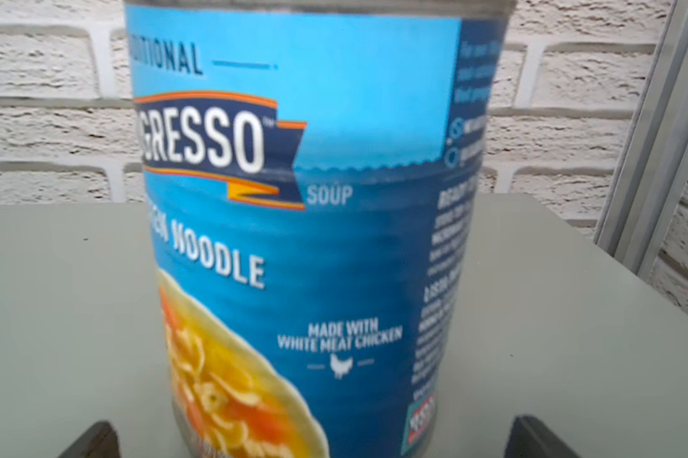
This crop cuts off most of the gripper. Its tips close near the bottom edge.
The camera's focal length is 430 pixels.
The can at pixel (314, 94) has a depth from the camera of 7 centimeters.
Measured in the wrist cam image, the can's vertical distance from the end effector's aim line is 7 centimeters up.
